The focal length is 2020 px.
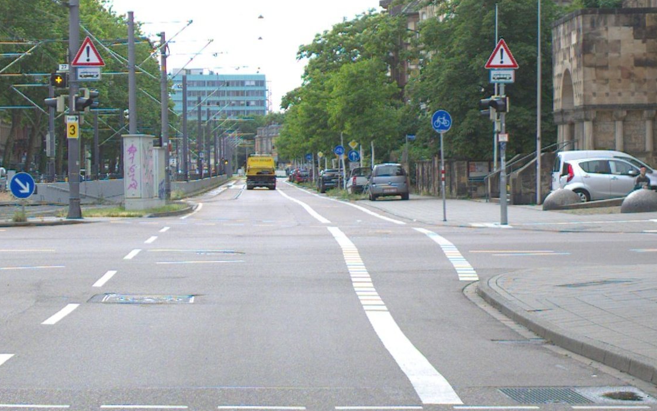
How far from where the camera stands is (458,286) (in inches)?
987

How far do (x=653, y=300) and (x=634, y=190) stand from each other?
144 feet

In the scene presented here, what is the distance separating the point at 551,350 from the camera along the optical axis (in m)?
17.3

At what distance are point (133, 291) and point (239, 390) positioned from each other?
33.3 ft

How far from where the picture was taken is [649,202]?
55279 millimetres

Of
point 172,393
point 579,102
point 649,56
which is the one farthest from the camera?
point 579,102

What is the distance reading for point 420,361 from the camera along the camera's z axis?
15689 millimetres

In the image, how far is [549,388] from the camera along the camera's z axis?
44.3 ft

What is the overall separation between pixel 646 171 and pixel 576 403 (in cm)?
5211

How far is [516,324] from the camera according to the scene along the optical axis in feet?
66.1

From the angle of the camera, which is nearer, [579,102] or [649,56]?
[649,56]

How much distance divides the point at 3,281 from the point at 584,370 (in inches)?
453

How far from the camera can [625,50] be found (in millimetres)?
72096

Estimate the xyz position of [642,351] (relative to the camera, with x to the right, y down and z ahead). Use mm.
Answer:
(2414, 1114, 15650)

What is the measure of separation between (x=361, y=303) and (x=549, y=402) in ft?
31.8

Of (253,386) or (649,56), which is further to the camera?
(649,56)

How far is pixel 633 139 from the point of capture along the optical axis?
72446mm

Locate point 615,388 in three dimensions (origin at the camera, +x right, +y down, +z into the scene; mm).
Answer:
(1920, 1218, 13609)

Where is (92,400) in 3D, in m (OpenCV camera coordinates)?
(-1.47, 1.21, 12.64)

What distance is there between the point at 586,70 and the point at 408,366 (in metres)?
62.1

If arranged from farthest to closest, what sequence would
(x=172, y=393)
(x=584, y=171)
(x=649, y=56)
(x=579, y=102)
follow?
(x=579, y=102), (x=649, y=56), (x=584, y=171), (x=172, y=393)

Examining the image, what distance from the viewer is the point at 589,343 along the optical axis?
17.1 meters
